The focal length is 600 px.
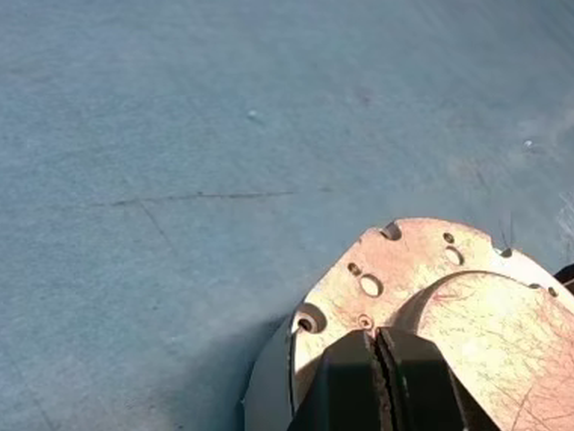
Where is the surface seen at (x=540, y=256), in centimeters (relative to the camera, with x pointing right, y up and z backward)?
(10.5, -1.7, -24.2)

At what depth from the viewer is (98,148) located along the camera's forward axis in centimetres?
16.2

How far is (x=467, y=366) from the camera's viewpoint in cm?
10.7

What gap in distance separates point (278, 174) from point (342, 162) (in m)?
0.030

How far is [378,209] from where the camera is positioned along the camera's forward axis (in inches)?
8.04

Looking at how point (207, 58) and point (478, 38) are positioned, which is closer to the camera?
point (207, 58)

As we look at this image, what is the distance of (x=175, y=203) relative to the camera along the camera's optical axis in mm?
162

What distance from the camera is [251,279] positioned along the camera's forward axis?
0.158 m

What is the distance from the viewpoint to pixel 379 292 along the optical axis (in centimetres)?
11.6

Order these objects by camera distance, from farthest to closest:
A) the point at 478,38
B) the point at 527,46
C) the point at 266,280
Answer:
the point at 527,46 > the point at 478,38 > the point at 266,280

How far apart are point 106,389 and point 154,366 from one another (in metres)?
0.012

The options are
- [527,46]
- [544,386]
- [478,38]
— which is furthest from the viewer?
[527,46]

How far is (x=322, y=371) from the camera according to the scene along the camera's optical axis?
80 millimetres

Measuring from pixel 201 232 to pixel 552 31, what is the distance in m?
0.373

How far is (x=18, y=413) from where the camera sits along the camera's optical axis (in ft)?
0.364

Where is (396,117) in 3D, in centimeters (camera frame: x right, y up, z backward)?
(4.5, 4.0, -24.8)

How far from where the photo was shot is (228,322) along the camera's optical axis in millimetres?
146

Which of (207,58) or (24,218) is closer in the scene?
(24,218)

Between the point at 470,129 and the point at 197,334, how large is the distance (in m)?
0.185

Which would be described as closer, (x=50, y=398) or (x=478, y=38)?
(x=50, y=398)

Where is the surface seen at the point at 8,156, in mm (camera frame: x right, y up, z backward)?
(-66, 14, -147)

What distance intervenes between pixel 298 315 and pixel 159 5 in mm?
149
